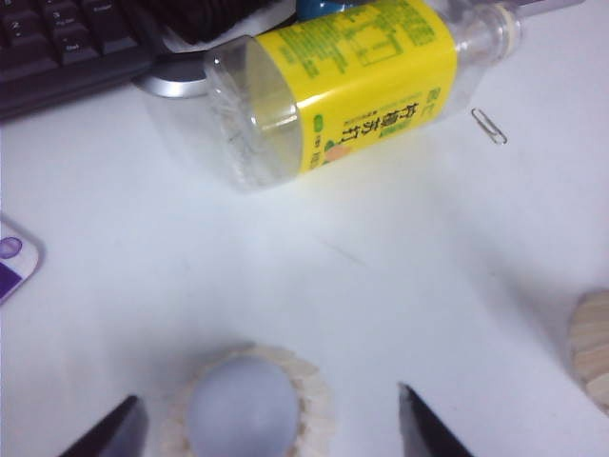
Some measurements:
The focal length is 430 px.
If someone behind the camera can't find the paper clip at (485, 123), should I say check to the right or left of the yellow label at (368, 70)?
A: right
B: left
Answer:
A: right
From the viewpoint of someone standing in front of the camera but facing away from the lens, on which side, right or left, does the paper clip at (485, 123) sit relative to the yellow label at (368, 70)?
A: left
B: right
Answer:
B: right
